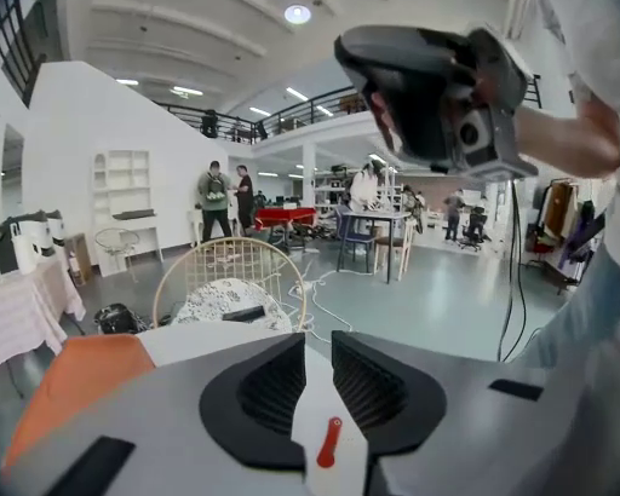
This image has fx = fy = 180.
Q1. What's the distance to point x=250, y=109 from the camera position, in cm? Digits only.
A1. 573.3

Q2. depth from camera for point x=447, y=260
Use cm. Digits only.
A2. 258.5

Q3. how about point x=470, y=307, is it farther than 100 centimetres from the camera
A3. yes

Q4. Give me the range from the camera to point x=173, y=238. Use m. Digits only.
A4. 2.830

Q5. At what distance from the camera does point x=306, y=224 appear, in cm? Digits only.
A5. 336.3

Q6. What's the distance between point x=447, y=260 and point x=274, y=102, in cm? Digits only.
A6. 743.4

